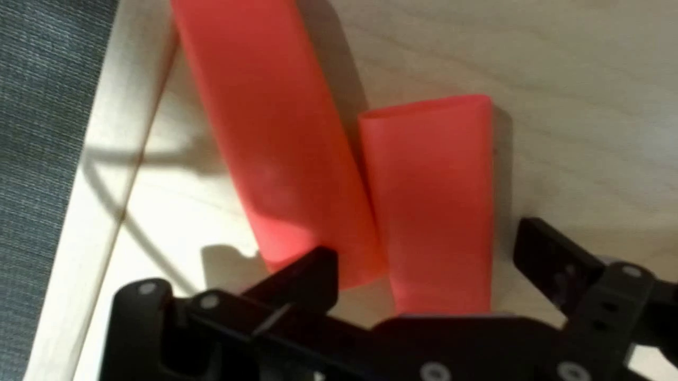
The camera depth at point (466,17) is 126 mm.
As for point (516,76) and point (9,133), the farther away is point (9,133).
Looking at point (183,212) and point (46,265), the one further back is point (46,265).
